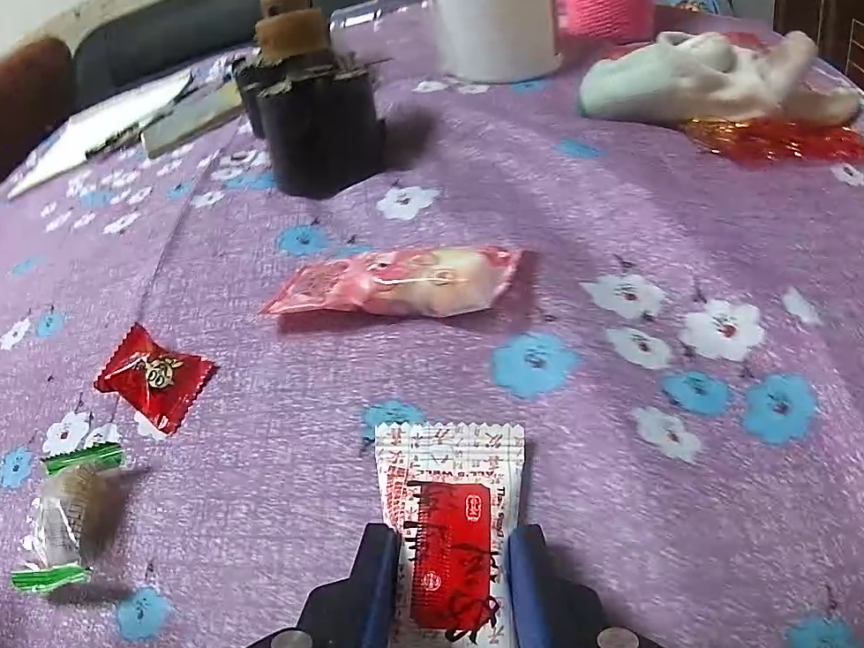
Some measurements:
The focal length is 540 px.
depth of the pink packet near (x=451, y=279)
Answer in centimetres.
roughly 16.6cm
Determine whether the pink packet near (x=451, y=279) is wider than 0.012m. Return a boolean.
true
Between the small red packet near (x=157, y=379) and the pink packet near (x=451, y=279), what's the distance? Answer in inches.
roughly 4.2in
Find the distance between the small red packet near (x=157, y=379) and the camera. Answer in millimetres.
roughly 168mm
